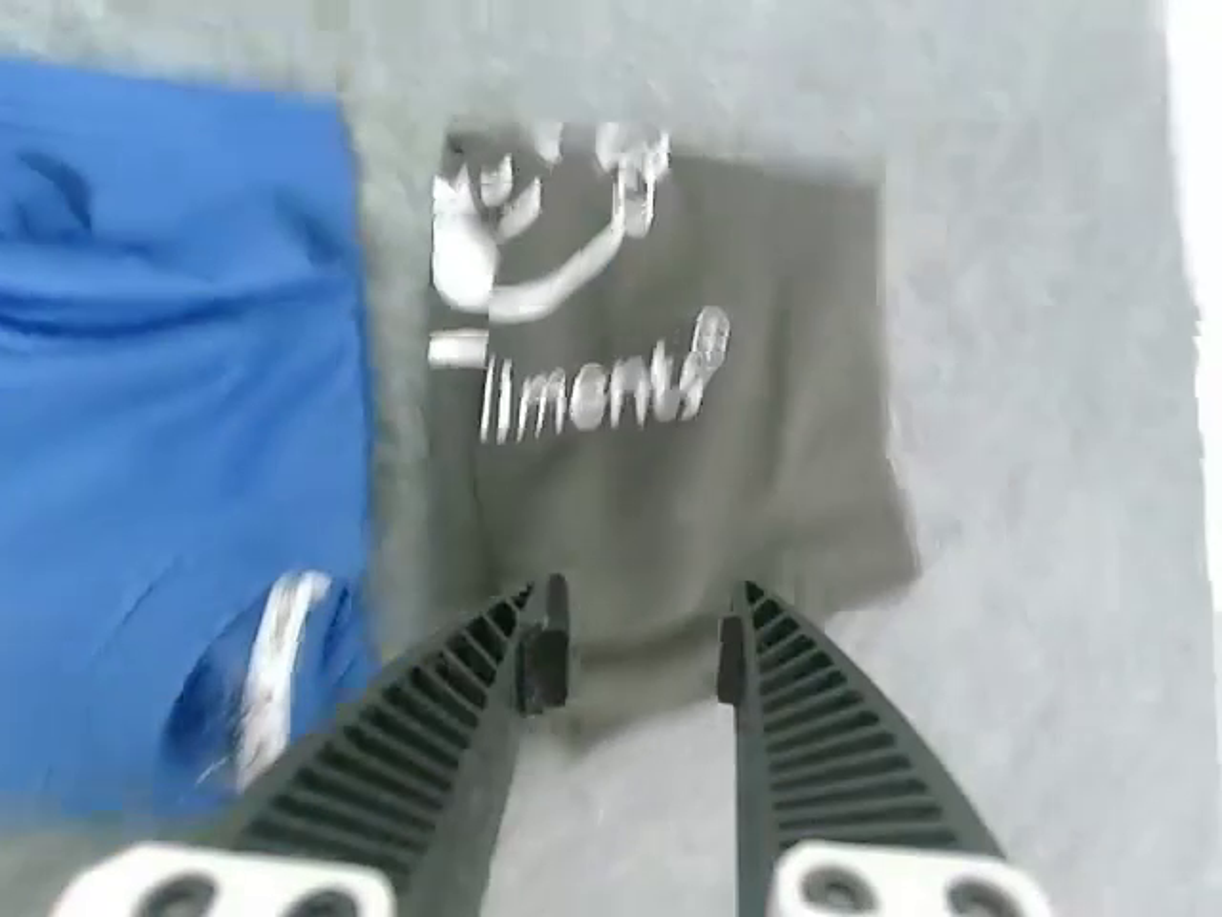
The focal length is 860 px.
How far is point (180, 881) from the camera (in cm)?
7.1
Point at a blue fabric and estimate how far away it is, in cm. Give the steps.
Pixel: (184, 386)
Edges: (187, 86), (187, 812)
Size in pixels = 812 - 86 = 726 px
Actual size ≈ 19.2 cm
Depth = focal length * actual size / size in pixels = 860 * 19.2 / 726 = 22.7 cm
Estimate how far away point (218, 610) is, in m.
0.224
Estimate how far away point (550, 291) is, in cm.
24.7
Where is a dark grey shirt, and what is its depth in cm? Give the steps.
Pixel: (659, 405)
Edges: (655, 133), (680, 698)
Size in pixels = sqrt((680 - 655)^2 + (698 - 133)^2) = 566 px
Actual size ≈ 17.6 cm
Depth = focal length * actual size / size in pixels = 860 * 17.6 / 566 = 26.7 cm
